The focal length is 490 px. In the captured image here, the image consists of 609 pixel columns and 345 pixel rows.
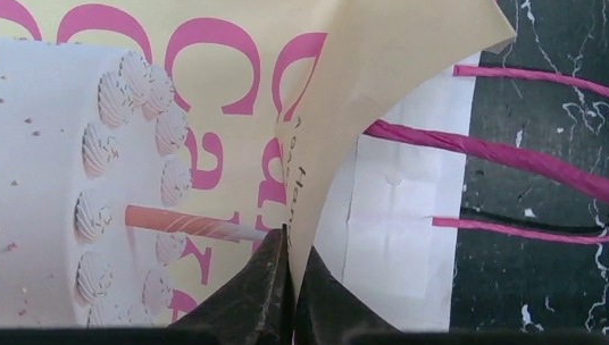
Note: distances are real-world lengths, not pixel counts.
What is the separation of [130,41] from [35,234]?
73 mm

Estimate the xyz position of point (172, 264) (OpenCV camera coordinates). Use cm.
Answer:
(-4.7, 3.3, 17.1)

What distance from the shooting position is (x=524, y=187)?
242 mm

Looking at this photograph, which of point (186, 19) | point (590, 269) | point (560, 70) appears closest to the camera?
point (186, 19)

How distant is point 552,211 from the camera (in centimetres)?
24.3

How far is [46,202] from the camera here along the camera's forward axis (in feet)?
0.401

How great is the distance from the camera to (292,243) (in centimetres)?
12.4

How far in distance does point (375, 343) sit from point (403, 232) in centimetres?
22.8

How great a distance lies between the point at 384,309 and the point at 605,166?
0.429 feet

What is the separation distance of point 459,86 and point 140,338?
22.3cm

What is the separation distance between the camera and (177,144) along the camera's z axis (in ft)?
0.554

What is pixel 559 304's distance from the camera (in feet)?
0.841

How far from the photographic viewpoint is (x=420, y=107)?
23.8cm

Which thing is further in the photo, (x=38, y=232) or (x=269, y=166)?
(x=269, y=166)

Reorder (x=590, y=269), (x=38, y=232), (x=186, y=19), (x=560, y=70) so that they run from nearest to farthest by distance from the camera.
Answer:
1. (x=38, y=232)
2. (x=186, y=19)
3. (x=560, y=70)
4. (x=590, y=269)

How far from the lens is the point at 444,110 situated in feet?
0.776

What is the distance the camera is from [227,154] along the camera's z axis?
0.173 m

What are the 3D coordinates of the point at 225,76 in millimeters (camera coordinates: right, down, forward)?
(-27, -33, 168)

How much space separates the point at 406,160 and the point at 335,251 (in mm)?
62

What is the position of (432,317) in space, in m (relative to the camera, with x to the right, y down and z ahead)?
(0.070, 0.079, 0.267)

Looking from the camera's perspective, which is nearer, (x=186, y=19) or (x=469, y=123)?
(x=186, y=19)

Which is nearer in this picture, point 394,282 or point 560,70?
point 560,70

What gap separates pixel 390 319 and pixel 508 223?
0.268ft
